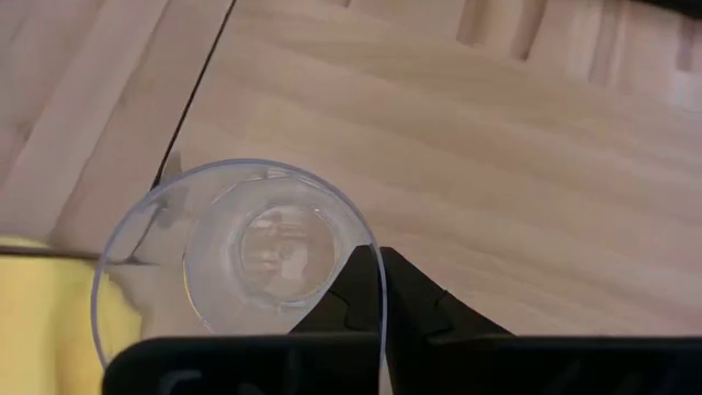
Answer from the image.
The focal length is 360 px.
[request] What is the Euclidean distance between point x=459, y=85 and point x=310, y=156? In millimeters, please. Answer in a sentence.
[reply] The direct distance between point x=459, y=85 and point x=310, y=156 works out to 108 millimeters.
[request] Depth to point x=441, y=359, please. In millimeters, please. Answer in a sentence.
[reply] The camera sees point x=441, y=359 at a depth of 56 millimeters.
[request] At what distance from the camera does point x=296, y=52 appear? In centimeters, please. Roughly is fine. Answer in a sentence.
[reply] Relative to the camera, point x=296, y=52 sits at a depth of 23 centimeters.
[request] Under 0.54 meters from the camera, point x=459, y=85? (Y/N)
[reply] Y.
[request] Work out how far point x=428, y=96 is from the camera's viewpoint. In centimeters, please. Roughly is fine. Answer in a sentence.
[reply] The camera is separated from point x=428, y=96 by 23 centimeters.
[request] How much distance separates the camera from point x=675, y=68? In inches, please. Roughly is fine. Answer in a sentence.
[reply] From the lens, point x=675, y=68 is about 12 inches away.
